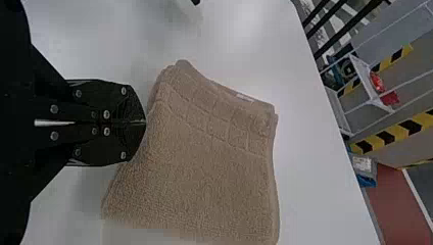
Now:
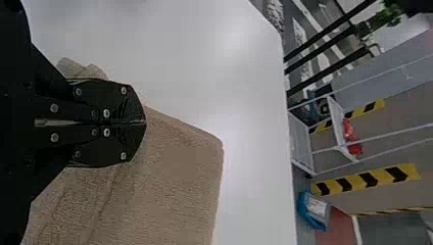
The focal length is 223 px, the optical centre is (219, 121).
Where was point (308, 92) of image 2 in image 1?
[328, 57]
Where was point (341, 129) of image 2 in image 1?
[370, 83]
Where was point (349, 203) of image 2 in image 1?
[395, 156]
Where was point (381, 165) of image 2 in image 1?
[421, 109]
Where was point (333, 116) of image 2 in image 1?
[359, 73]
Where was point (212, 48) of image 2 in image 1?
[245, 25]
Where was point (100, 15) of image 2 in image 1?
[172, 17]
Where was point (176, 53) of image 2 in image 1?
[223, 33]
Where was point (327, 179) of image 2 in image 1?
[366, 136]
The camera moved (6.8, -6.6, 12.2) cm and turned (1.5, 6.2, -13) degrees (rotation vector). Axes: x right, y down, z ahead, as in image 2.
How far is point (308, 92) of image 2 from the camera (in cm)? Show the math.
Same point in image 1: (328, 57)
Lens distortion: small
With the camera's turn undone = (328, 57) rotated by (-1.5, -6.2, 13) degrees = (309, 88)
Shift in y = 88 - 92 = -4 px, too small to triangulate
Depth by eye ~ 278.3 cm
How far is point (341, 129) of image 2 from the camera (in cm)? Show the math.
Same point in image 1: (370, 83)
Lens distortion: small
With the camera's turn undone = (370, 83) rotated by (-1.5, -6.2, 13) degrees = (341, 121)
Shift in y = 121 - 129 = -8 px, too small to triangulate
Depth by eye ~ 183.6 cm
